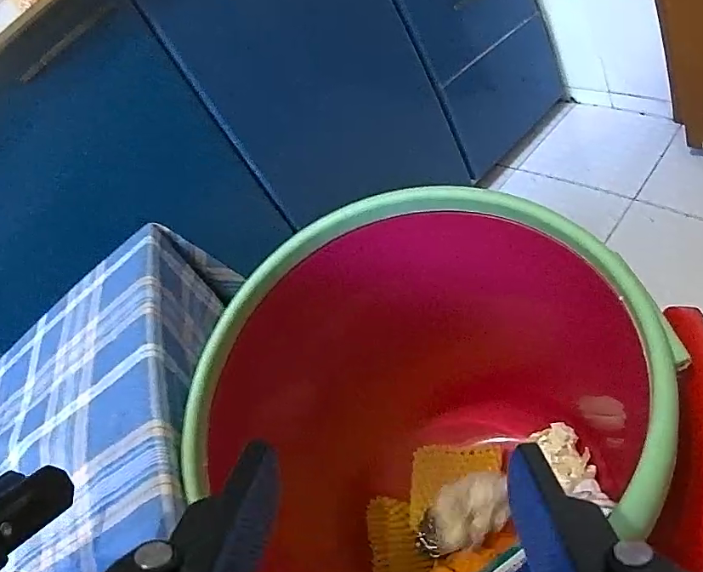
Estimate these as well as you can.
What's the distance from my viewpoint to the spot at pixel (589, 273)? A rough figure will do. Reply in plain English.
Somewhere near 244 mm.

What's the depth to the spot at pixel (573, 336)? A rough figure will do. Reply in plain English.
The camera is 299 mm from the spot at pixel (573, 336).

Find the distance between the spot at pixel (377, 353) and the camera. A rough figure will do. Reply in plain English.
Somewhere near 370 mm.

